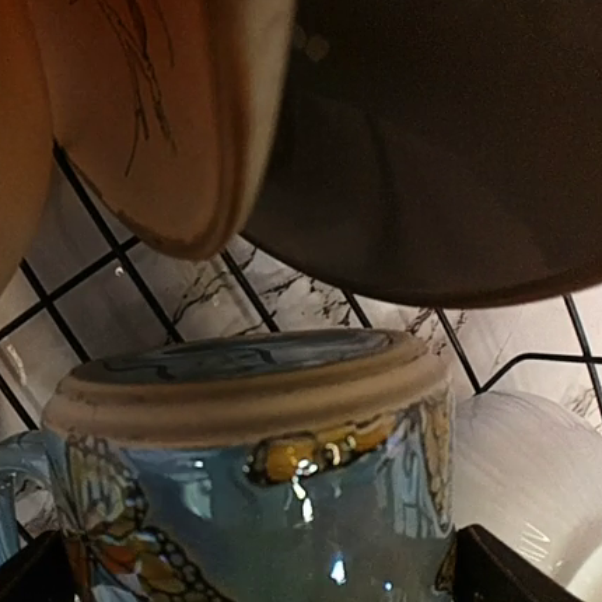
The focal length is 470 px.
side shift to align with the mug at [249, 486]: left: 0.2 cm
